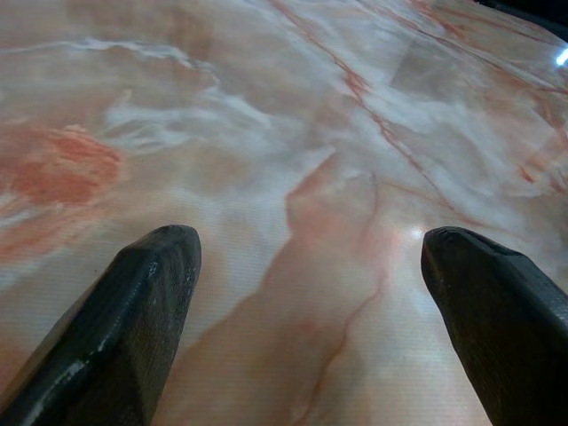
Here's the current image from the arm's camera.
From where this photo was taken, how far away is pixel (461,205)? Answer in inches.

8.0

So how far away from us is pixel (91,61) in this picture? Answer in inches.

7.5

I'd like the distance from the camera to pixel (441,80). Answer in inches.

13.3

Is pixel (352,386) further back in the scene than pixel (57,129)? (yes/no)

no

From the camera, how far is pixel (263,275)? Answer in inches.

5.2

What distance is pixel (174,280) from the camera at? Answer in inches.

3.2

